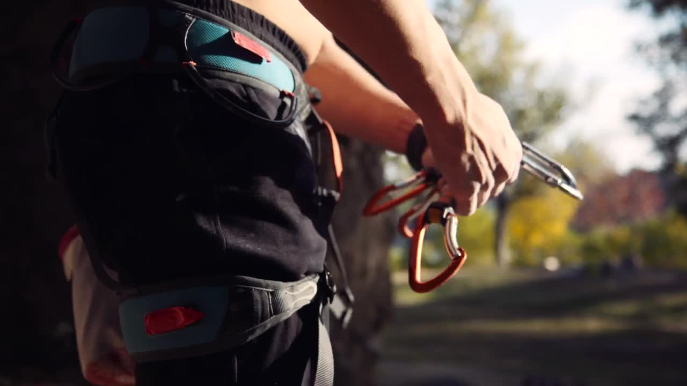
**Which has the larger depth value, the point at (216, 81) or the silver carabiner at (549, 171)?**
The silver carabiner at (549, 171)

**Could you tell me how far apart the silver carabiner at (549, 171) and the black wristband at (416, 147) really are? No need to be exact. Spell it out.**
Six inches

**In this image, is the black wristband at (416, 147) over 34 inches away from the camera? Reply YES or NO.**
YES

